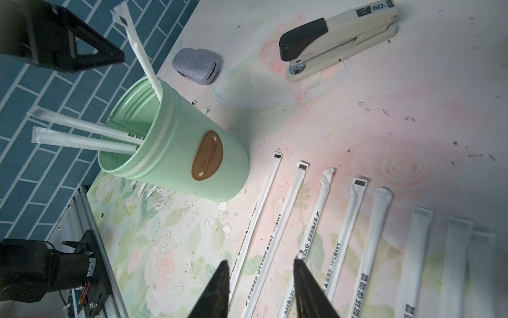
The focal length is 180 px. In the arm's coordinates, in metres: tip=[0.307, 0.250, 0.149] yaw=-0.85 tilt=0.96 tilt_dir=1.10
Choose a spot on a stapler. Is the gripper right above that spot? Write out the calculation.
Stapler: pixel (338, 35)
Spot straight below the gripper: (312, 257)
Error right in the image ≈ 0.071 m
Error up in the image ≈ 0.254 m
Image right, in the arm's axes = (cos(yaw), sin(yaw)) = (cos(-0.85), sin(-0.85)) = (0.660, -0.751)
Image up, in the arm's axes = (-sin(yaw), cos(yaw)) = (0.751, 0.660)
Move = error right × image right + error up × image up = 0.071 × (0.660, -0.751) + 0.254 × (0.751, 0.660) = (0.238, 0.114) m
Target = tip + move = (0.307, 0.250) + (0.238, 0.114) = (0.545, 0.364) m
Length of the move = √(0.238² + 0.114²) = 0.264 m
Lined up (within 0.02 m)? 0.264 ≥ 0.02, so no
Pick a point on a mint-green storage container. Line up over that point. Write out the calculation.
Mint-green storage container: pixel (176, 154)
Spot straight below the gripper: (312, 257)
Error right in the image ≈ -0.097 m
Error up in the image ≈ 0.088 m
Image right, in the arm's axes = (cos(yaw), sin(yaw)) = (cos(-0.85), sin(-0.85)) = (0.660, -0.751)
Image up, in the arm's axes = (-sin(yaw), cos(yaw)) = (0.751, 0.660)
Move = error right × image right + error up × image up = -0.097 × (0.660, -0.751) + 0.088 × (0.751, 0.660) = (0.002, 0.131) m
Target = tip + move = (0.307, 0.250) + (0.002, 0.131) = (0.309, 0.381) m
Length of the move = √(0.002² + 0.131²) = 0.131 m
Already lined up (within 0.02 m)? 0.131 ≥ 0.02, so no
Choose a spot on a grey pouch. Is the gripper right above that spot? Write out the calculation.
Grey pouch: pixel (195, 64)
Spot straight below the gripper: (312, 257)
Error right in the image ≈ -0.212 m
Error up in the image ≈ 0.362 m
Image right, in the arm's axes = (cos(yaw), sin(yaw)) = (cos(-0.85), sin(-0.85)) = (0.660, -0.751)
Image up, in the arm's axes = (-sin(yaw), cos(yaw)) = (0.751, 0.660)
Move = error right × image right + error up × image up = -0.212 × (0.660, -0.751) + 0.362 × (0.751, 0.660) = (0.132, 0.398) m
Target = tip + move = (0.307, 0.250) + (0.132, 0.398) = (0.439, 0.648) m
Length of the move = √(0.132² + 0.398²) = 0.419 m
Lined up (within 0.02 m)? 0.419 ≥ 0.02, so no
